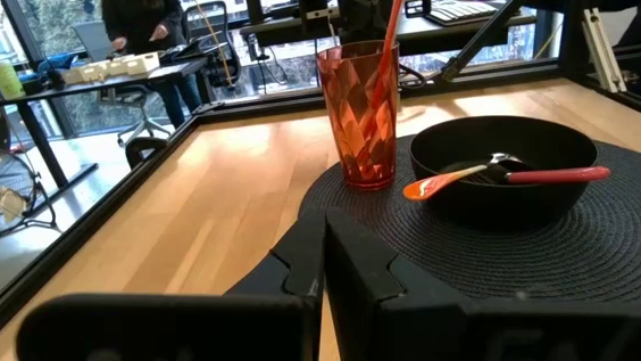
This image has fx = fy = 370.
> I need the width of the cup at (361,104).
Around 7.7 cm
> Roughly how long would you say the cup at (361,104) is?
Around 17.8 cm
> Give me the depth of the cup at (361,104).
Around 40.6 cm
